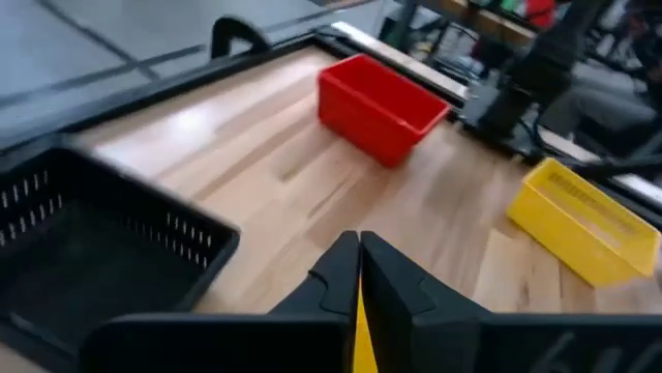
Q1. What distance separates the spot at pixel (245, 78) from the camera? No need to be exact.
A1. 497 mm

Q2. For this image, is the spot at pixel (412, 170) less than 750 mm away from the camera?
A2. yep

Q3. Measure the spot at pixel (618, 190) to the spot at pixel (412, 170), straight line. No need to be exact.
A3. 379 mm

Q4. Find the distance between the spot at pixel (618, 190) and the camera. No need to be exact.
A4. 550 mm

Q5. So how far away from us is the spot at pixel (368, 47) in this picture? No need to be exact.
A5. 687 mm

